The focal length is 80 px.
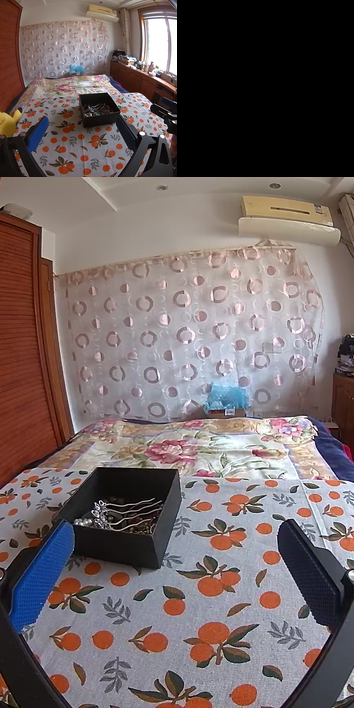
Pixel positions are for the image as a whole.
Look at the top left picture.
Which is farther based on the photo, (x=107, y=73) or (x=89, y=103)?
(x=107, y=73)

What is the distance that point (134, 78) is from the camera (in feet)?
4.958

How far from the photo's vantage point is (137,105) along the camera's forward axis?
0.381 m

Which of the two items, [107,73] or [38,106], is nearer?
[38,106]

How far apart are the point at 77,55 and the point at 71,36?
0.547 m

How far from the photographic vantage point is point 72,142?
8.18 inches

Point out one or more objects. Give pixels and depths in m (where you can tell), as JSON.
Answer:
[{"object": "orange-print cloth", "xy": [69, 143], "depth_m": 0.205}, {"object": "cluttered wooden counter", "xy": [150, 77], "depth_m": 1.125}, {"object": "floral bedspread", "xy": [71, 85], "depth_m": 1.233}, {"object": "yellow plush toy", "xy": [1, 129]}, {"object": "black open box", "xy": [99, 119], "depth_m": 0.255}]

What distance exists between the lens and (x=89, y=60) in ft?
6.978

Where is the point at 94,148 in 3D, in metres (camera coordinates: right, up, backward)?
(0.020, -0.172, -0.195)

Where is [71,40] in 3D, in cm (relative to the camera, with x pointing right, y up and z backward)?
(-40.1, 118.1, -179.3)

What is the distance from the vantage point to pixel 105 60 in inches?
87.97

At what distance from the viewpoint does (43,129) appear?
0.279 ft

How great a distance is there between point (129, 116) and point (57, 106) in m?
0.319

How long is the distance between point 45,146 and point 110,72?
2407mm

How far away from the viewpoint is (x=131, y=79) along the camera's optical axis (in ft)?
5.272

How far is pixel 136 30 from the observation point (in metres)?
1.494

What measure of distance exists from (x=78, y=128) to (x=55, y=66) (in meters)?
1.990

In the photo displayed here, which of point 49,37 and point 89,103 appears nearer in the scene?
point 89,103
